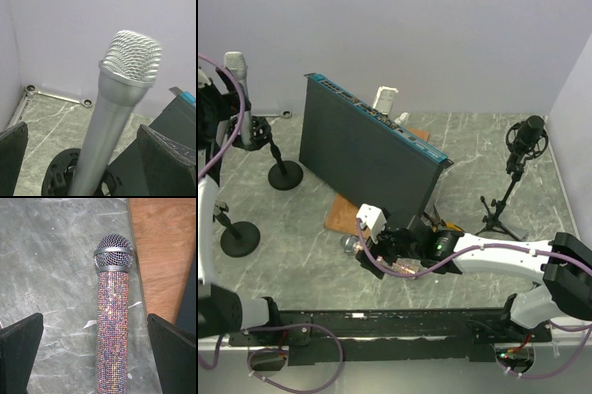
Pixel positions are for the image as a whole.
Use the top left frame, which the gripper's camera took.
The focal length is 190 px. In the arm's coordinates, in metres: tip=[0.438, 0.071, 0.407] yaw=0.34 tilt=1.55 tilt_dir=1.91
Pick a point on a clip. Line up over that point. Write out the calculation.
Clip: at (56, 184)
Where the gripper would land: (71, 168)
Offset right in the image ~ -0.015 m
Offset up in the image ~ -0.016 m
Image right, in the arm's axes = (cos(yaw), sin(yaw)) = (cos(0.34), sin(0.34)) = (0.943, 0.333)
Image up, in the arm's axes = (-sin(yaw), cos(yaw)) = (-0.333, 0.943)
Move = offset right * image right + offset up * image up = -0.015 * (0.943, 0.333) + (-0.016) * (-0.333, 0.943) = (-0.009, -0.020) m
Target = tip + move = (0.438, 0.071) + (-0.009, -0.020) = (0.429, 0.051) m
Length of the move = sqrt((-0.009)**2 + (-0.020)**2) = 0.022 m
Lined up before the move (within 0.02 m)? 0.022 >= 0.02, so no
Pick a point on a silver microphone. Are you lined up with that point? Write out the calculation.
Silver microphone: at (110, 116)
Where the gripper would land: (71, 168)
Offset right in the image ~ 0.025 m
Offset up in the image ~ 0.017 m
Image right, in the arm's axes = (cos(yaw), sin(yaw)) = (cos(0.34), sin(0.34)) = (0.943, 0.333)
Image up, in the arm's axes = (-sin(yaw), cos(yaw)) = (-0.333, 0.943)
Move = offset right * image right + offset up * image up = 0.025 * (0.943, 0.333) + 0.017 * (-0.333, 0.943) = (0.018, 0.024) m
Target = tip + move = (0.438, 0.071) + (0.018, 0.024) = (0.456, 0.095) m
Length of the move = sqrt(0.018**2 + 0.024**2) = 0.030 m
Lined up (within 0.02 m)? 0.030 >= 0.02, so no
